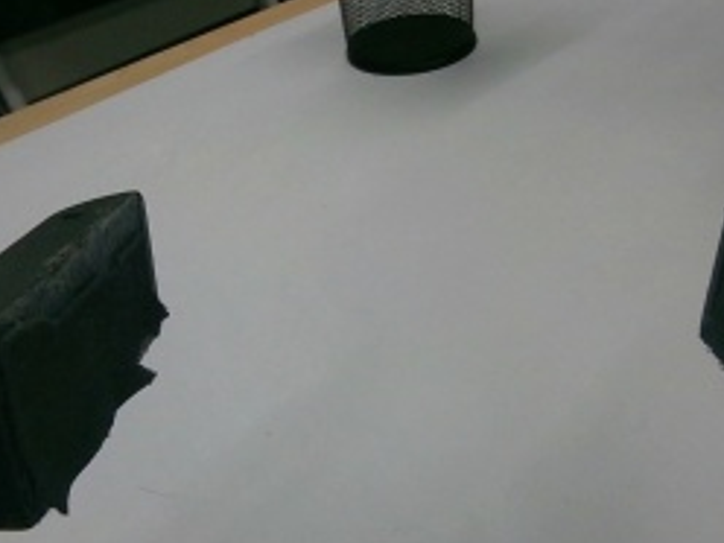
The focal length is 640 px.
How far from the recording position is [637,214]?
0.244 meters

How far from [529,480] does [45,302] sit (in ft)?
0.444

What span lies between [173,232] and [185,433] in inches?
4.45

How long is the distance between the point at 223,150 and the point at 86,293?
269 millimetres

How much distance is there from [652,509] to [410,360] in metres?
0.082

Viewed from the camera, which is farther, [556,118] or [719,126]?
[556,118]

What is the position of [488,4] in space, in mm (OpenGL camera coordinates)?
(91, 192, -446)

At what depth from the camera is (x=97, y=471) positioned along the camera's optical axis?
194 millimetres

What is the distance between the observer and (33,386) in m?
0.071

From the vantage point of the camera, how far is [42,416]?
7.3cm

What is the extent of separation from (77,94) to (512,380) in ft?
1.353

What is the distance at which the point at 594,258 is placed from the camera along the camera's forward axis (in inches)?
9.03

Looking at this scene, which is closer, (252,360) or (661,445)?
(661,445)

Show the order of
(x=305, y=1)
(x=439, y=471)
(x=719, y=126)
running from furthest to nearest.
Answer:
(x=305, y=1) → (x=719, y=126) → (x=439, y=471)

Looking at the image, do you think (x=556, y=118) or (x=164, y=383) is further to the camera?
(x=556, y=118)

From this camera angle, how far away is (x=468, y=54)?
0.384m

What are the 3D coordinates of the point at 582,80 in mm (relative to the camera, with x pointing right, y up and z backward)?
(120, 104, -337)

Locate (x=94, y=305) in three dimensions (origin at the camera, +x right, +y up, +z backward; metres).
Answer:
(-0.034, -0.004, -0.082)

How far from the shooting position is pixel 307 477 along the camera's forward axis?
0.593 ft

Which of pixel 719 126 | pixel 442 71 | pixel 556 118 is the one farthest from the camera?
pixel 442 71

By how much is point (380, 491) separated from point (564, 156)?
179 millimetres

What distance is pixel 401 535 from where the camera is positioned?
0.163m

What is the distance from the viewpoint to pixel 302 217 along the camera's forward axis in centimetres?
27.9
